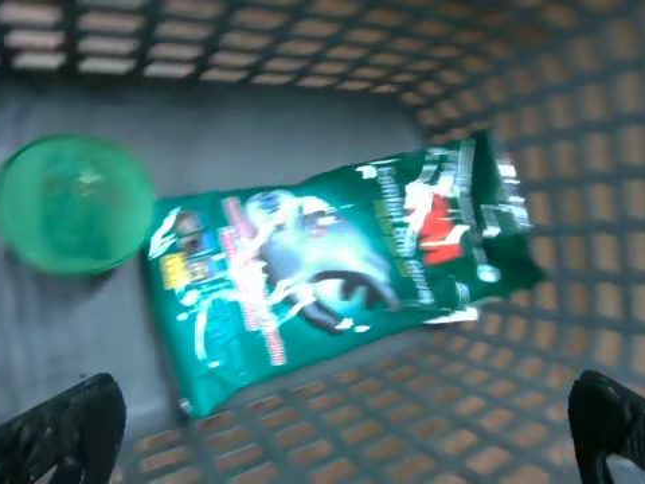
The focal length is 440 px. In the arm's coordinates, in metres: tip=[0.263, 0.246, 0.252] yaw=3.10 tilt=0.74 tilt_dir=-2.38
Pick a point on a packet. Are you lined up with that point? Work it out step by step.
Packet: pixel (335, 269)
Going straight down, the gripper lands at: (167, 310)
Error right in the image ≈ 0.110 m
Error up in the image ≈ 0.026 m
Image right, in the arm's axes = (cos(yaw), sin(yaw)) = (cos(3.10), sin(3.10)) = (-0.999, 0.042)
Image up, in the arm's axes = (-sin(yaw), cos(yaw)) = (-0.042, -0.999)
Move = error right × image right + error up × image up = 0.110 × (-0.999, 0.042) + 0.026 × (-0.042, -0.999) = (-0.111, -0.021) m
Target = tip + move = (0.263, 0.246) + (-0.111, -0.021) = (0.152, 0.225) m
Distance to move = √((-0.111)² + (-0.021)²) = 0.113 m
Lined up (within 0.02 m)? 0.113 ≥ 0.02, so no
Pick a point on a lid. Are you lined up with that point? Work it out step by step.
Lid: pixel (69, 205)
Going straight down, the gripper lands at: (167, 310)
Error right in the image ≈ -0.053 m
Error up in the image ≈ 0.054 m
Image right, in the arm's axes = (cos(yaw), sin(yaw)) = (cos(3.10), sin(3.10)) = (-0.999, 0.042)
Image up, in the arm's axes = (-sin(yaw), cos(yaw)) = (-0.042, -0.999)
Move = error right × image right + error up × image up = -0.053 × (-0.999, 0.042) + 0.054 × (-0.042, -0.999) = (0.051, -0.056) m
Target = tip + move = (0.263, 0.246) + (0.051, -0.056) = (0.314, 0.190) m
Distance to move = √(0.051² + (-0.056)²) = 0.076 m
Lined up (within 0.02 m)? 0.076 ≥ 0.02, so no
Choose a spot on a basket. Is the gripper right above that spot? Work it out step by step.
Basket: pixel (590, 175)
Going straight down, the gripper lands at: (167, 310)
Error right in the image ≈ 0.250 m
Error up in the image ≈ 0.092 m
Image right, in the arm's axes = (cos(yaw), sin(yaw)) = (cos(3.10), sin(3.10)) = (-0.999, 0.042)
Image up, in the arm's axes = (-sin(yaw), cos(yaw)) = (-0.042, -0.999)
Move = error right × image right + error up × image up = 0.250 × (-0.999, 0.042) + 0.092 × (-0.042, -0.999) = (-0.254, -0.081) m
Target = tip + move = (0.263, 0.246) + (-0.254, -0.081) = (0.009, 0.165) m
Distance to move = √((-0.254)² + (-0.081)²) = 0.267 m
Lined up (within 0.02 m)? 0.267 ≥ 0.02, so no
